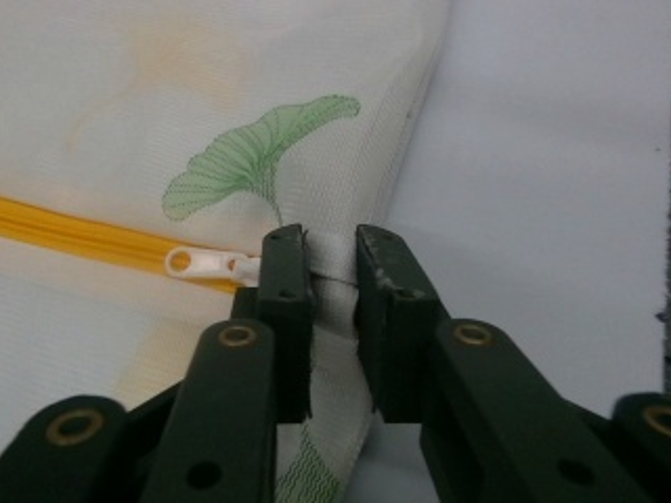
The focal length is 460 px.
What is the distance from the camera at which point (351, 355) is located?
9.7 centimetres

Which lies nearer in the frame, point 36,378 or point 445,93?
point 36,378

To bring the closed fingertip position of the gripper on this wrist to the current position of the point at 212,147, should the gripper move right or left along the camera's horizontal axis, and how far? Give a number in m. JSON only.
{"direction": "left", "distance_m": 0.035}

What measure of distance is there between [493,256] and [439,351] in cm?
6.5

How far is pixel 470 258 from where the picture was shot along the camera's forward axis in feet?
0.418

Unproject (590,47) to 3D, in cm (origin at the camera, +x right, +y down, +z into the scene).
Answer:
(7.5, -6.0, 13.9)

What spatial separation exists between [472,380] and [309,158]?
2.88 inches

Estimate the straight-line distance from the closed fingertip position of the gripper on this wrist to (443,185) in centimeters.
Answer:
4.6

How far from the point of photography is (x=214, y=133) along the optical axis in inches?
5.06

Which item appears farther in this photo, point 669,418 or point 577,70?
point 577,70

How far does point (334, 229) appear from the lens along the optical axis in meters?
0.109

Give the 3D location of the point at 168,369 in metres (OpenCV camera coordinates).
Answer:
(-0.037, 0.026, 0.098)

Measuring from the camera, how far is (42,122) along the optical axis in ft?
0.471

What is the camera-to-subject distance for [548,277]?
0.124 m

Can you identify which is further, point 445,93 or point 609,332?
point 445,93

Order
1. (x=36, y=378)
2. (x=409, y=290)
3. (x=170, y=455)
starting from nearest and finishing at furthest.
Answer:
(x=170, y=455) → (x=409, y=290) → (x=36, y=378)

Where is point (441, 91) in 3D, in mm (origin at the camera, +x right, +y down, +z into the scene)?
(33, -50, 145)

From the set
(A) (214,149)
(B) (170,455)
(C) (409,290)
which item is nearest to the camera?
(B) (170,455)

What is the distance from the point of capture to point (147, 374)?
9.8cm

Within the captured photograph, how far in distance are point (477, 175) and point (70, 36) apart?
0.146 meters

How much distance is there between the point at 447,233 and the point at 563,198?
3.3 cm

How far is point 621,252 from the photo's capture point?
0.124 meters

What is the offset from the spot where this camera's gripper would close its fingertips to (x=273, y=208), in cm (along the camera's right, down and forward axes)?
(-1.6, -1.7, 0.2)

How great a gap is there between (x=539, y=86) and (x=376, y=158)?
0.060 metres

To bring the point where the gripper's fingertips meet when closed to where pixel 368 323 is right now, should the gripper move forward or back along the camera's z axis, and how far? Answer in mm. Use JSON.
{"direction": "back", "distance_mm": 27}

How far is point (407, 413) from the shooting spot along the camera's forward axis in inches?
3.11

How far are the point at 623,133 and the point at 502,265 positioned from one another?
5.1 centimetres
